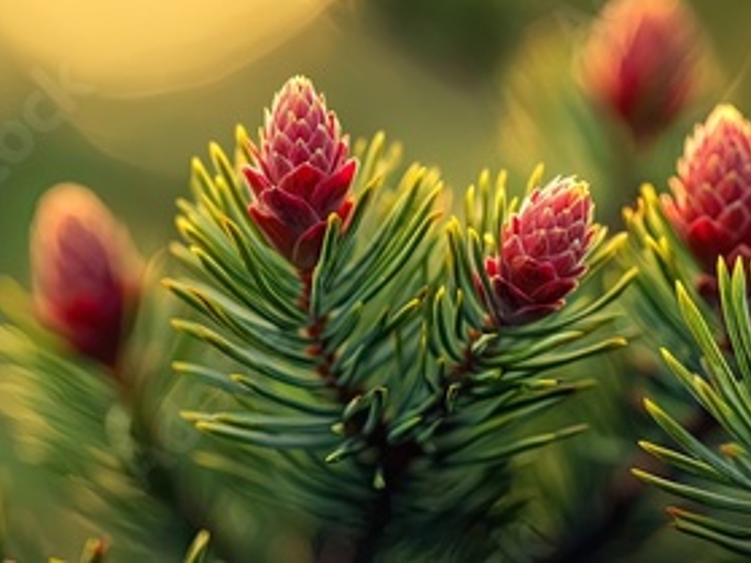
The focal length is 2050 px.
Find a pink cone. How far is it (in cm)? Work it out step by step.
Location: (300, 173)
Endpoints: (297, 268), (302, 76)
Span in pixels = sqrt((302 - 297)**2 + (268 - 76)**2) = 192 px
Real span ~ 2.5 cm
Distance = focal length * real span / span in pixels = 2050 * 2.5 / 192 = 26.7 cm
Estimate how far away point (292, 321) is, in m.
0.272
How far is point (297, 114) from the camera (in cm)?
26.7
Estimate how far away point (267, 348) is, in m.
0.273
